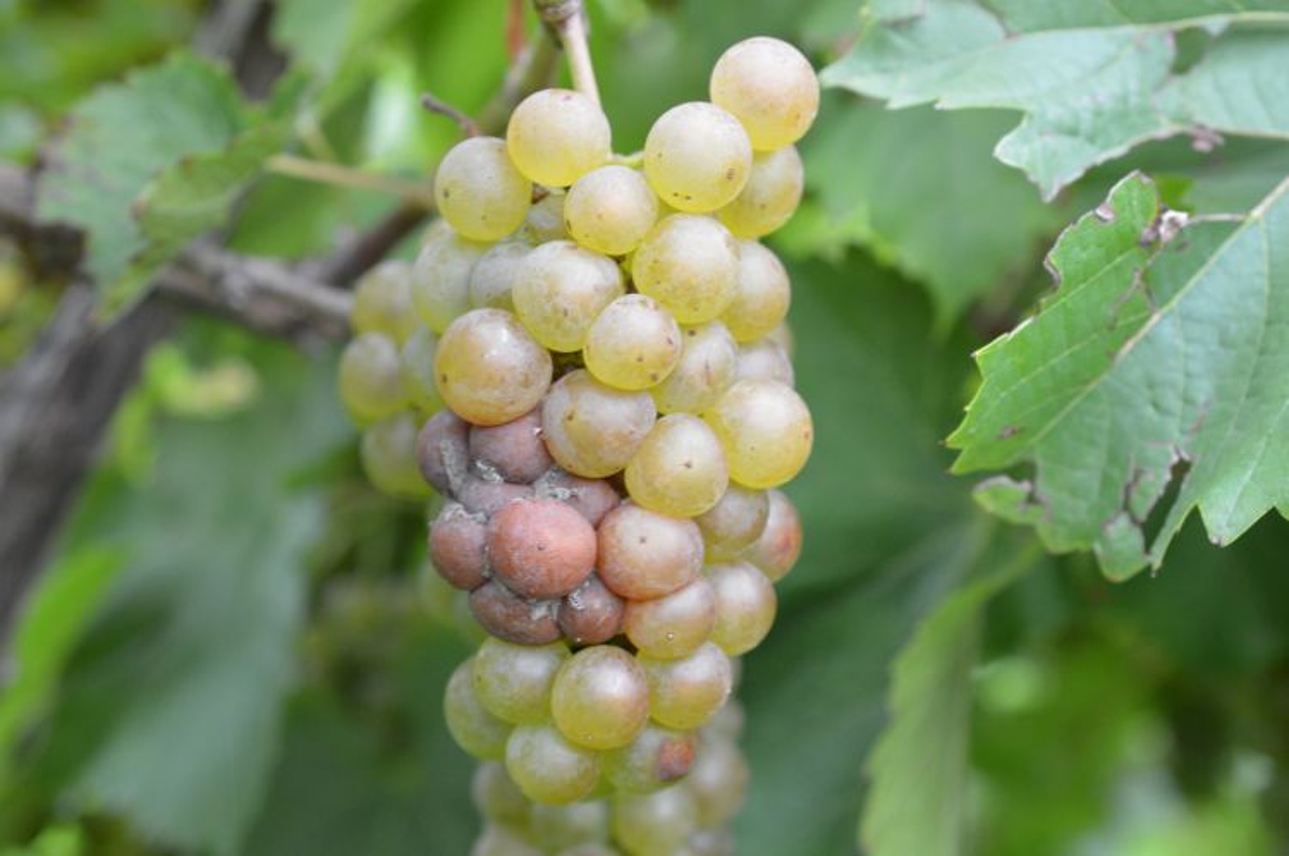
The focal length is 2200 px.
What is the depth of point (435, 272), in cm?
29.0
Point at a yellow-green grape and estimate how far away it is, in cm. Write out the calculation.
Pixel: (490, 368)
Opposite edges: (449, 327), (535, 406)
Apparent span = √((535 − 449)² + (406 − 327)²) = 117 px
Real span ≈ 1.5 cm
Distance = focal length × real span / apparent span = 2200 × 1.5 / 117 = 28.2 cm
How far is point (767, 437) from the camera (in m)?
0.279
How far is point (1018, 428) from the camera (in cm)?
29.3
